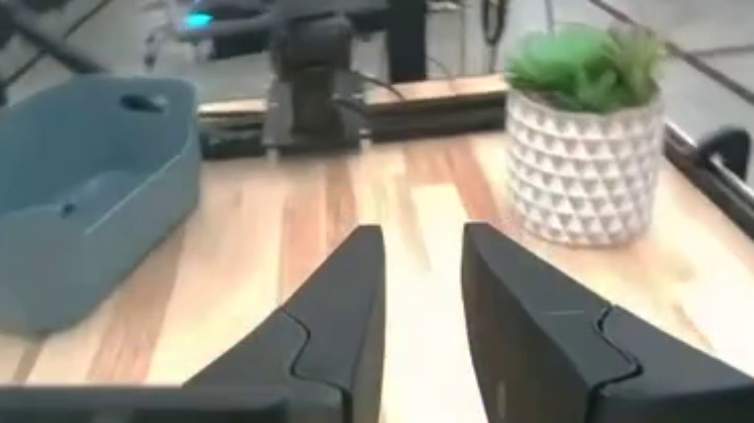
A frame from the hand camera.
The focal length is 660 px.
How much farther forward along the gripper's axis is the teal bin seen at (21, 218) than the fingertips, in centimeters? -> about 30.8 cm
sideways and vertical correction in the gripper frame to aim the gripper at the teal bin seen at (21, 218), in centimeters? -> 24.9 cm to the left, 15.8 cm down
